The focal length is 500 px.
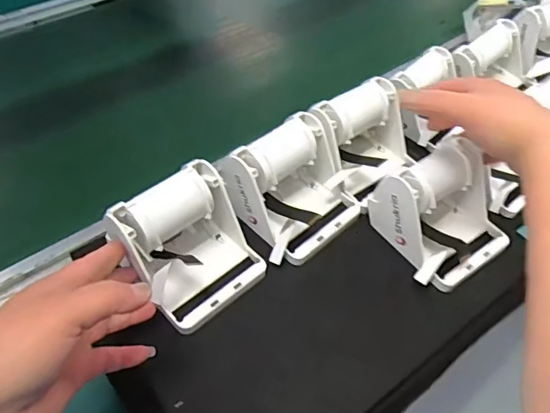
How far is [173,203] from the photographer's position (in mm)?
381

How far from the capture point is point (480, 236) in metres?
0.470

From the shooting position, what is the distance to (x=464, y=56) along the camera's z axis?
63.4cm

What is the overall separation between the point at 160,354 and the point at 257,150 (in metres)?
0.177

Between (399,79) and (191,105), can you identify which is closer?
(399,79)

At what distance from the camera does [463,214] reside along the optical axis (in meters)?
0.476

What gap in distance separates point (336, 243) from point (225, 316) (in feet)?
0.389

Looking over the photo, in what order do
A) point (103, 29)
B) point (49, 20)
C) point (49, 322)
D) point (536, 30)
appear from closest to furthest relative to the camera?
point (49, 322) < point (536, 30) < point (49, 20) < point (103, 29)

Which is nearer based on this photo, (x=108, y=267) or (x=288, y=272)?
(x=108, y=267)

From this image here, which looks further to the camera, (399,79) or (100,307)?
(399,79)

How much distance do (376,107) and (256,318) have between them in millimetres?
231

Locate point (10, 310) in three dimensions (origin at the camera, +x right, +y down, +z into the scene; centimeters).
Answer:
(-13.6, 5.4, 25.9)

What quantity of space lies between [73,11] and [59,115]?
0.640 feet

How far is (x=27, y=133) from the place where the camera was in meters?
0.880

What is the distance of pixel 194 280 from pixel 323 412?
0.486ft

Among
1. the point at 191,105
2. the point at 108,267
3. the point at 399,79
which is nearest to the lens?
the point at 108,267

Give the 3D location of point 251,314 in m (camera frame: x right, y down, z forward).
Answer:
(-0.019, 0.086, 0.402)

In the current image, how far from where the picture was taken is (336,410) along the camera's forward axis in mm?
356

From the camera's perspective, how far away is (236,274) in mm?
421

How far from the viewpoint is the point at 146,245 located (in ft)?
1.244

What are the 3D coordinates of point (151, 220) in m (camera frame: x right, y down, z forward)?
(-0.091, 0.011, 0.370)

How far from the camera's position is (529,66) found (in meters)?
0.687

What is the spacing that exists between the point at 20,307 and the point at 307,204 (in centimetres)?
27.0
